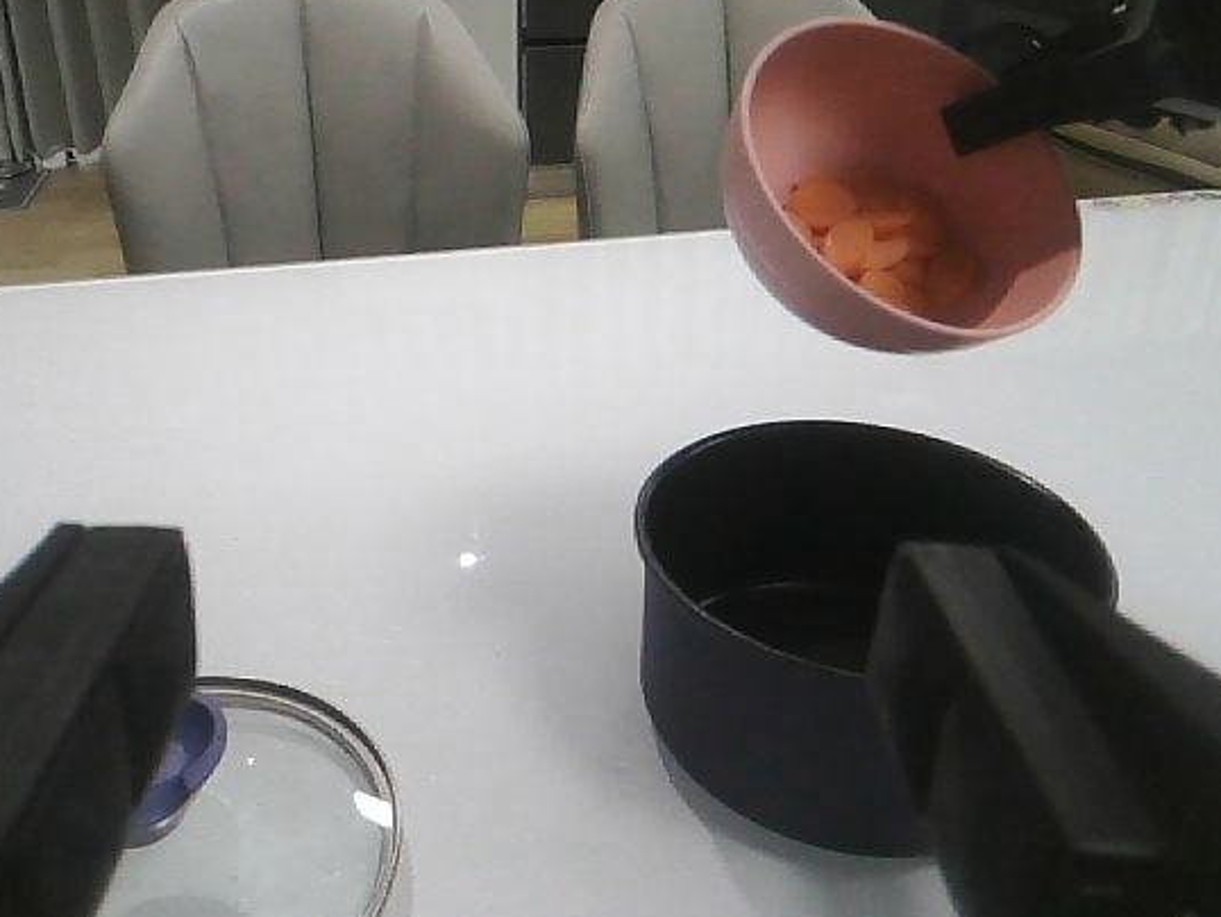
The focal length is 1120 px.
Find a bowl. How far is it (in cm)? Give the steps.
Pixel: (843, 98)
Endpoints: (722, 184), (1067, 184)
Apparent size = 1067 − 722 = 345 px
True size ≈ 12.0 cm
Distance = focal length × true size / apparent size = 1120 × 12.0 / 345 = 39.0 cm
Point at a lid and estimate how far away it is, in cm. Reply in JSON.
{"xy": [280, 859], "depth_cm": 39.5}
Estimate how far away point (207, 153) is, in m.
1.250
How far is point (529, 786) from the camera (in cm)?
42.4
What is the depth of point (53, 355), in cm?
76.6
